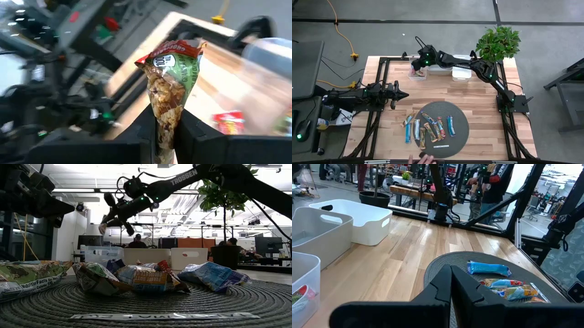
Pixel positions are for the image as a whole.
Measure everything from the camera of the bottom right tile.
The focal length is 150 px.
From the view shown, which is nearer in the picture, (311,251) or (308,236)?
(311,251)

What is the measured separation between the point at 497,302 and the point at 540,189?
4.29 metres

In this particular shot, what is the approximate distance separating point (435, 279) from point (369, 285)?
0.866 feet

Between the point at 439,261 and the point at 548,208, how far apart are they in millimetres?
3991

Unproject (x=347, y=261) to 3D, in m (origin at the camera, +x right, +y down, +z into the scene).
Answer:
(-0.219, 0.033, 0.348)

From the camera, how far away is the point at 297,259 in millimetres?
223

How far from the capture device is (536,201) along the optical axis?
342.6 centimetres

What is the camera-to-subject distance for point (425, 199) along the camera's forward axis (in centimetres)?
180.5

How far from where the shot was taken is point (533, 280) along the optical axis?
1.398 ft

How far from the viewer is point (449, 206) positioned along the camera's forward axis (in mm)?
698

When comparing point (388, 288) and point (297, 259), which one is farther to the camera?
point (388, 288)

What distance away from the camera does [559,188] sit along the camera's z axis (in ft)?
10.79

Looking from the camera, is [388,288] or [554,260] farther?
[554,260]

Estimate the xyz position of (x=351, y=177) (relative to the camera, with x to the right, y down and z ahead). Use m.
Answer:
(-2.388, -1.887, 3.964)

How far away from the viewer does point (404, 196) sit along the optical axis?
6.765 ft

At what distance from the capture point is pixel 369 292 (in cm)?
28.1

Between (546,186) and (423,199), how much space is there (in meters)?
3.17
